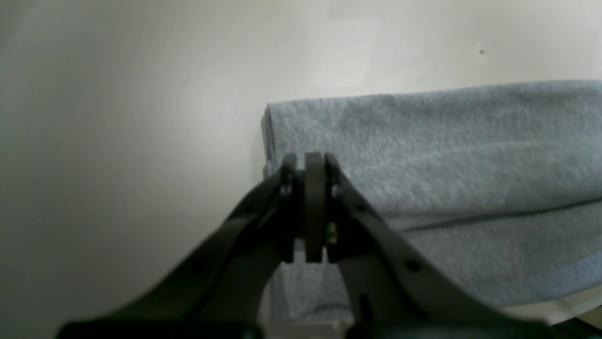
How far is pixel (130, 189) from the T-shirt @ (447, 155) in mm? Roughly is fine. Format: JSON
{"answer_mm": 253}
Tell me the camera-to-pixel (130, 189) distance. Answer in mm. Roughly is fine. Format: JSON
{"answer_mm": 207}
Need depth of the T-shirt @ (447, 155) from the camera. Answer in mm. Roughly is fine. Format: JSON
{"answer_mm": 196}
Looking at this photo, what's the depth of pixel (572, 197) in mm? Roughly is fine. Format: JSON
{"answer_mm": 189}
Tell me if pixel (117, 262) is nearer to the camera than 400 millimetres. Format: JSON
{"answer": true}
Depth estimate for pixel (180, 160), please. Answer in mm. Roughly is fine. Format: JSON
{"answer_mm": 205}
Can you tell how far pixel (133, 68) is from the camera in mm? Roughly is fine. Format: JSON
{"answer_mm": 209}
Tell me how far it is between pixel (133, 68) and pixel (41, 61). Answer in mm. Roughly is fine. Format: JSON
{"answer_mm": 85}
